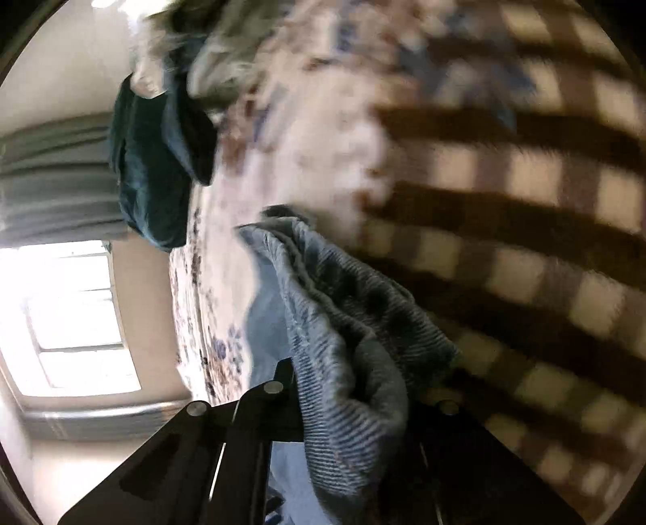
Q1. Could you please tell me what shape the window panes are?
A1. Roughly rectangular

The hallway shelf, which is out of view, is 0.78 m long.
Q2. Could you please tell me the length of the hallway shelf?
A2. 0.78 m

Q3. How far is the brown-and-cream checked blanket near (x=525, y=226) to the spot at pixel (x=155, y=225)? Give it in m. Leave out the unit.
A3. 0.810

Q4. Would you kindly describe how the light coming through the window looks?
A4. Very bright and overexposed

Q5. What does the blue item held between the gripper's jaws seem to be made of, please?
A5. Woven or knitted fabric

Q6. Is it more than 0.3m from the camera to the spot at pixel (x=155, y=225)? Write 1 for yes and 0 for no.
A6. 1

